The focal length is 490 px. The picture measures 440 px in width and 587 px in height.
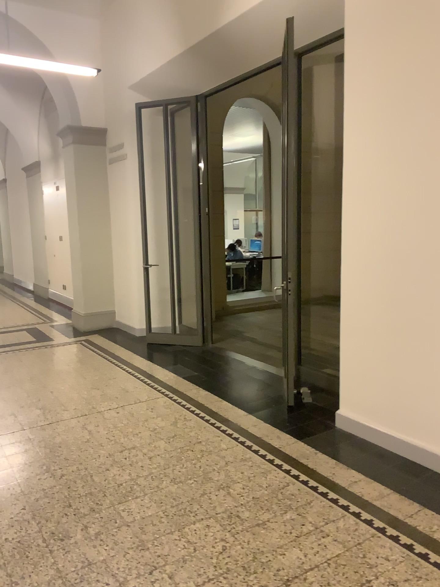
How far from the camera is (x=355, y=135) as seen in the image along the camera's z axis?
3.34 m

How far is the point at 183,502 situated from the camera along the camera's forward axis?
2.72 metres

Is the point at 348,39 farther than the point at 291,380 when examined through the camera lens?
No

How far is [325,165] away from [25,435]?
3623 millimetres

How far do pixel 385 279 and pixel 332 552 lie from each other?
5.69 feet

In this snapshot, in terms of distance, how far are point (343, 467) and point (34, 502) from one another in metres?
1.86

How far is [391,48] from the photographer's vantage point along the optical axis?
306 cm

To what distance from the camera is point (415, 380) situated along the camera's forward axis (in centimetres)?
314

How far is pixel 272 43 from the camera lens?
455cm

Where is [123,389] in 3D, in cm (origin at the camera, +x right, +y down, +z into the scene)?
(-89, 96, 457)

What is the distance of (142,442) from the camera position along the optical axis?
3.48 meters

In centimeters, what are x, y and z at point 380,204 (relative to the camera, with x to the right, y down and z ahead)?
(108, -55, 326)

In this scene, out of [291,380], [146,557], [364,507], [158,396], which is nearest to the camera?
[146,557]

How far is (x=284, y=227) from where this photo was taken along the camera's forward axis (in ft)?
15.8

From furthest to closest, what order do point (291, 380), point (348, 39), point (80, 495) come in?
1. point (291, 380)
2. point (348, 39)
3. point (80, 495)

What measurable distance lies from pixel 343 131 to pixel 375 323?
1.36 metres

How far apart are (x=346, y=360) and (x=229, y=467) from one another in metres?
1.16

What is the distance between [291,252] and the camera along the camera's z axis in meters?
4.76

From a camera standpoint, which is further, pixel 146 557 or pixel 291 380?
pixel 291 380

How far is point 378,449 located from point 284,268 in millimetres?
2090

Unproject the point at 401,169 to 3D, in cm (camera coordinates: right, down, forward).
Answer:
(115, -74, 308)

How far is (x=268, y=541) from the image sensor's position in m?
2.39

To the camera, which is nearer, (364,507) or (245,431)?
(364,507)
